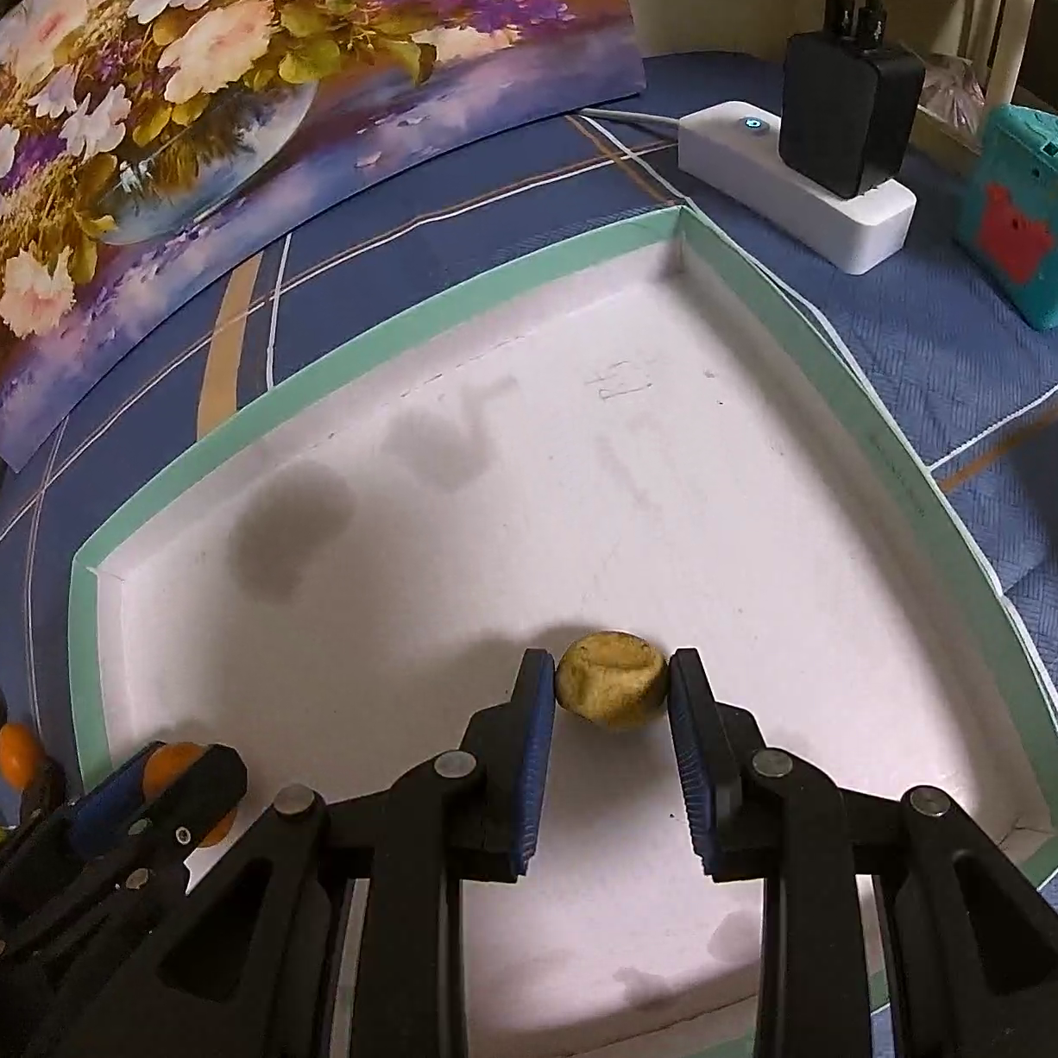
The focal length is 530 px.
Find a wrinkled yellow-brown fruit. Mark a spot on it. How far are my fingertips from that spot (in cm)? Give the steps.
Where the fingertips would meet: at (609, 674), depth: about 12.9 cm
Wrinkled yellow-brown fruit: at (613, 689), depth: about 11.0 cm
Ahead = object depth - fingertip depth = 11.0 - 12.9 = -1.9 cm
Right of the fingertips: about 0.1 cm
Down from the fingertips: about -0.2 cm
Total distance = sqrt(ahead^2 + right^2 + down^2) = sqrt((-1.9)^2 + 0.1^2 + (-0.2)^2) = 1.9 cm
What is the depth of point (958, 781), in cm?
11.1
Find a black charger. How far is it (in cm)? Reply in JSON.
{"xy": [850, 118], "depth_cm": 13.2}
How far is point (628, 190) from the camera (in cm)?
21.8
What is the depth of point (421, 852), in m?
0.056
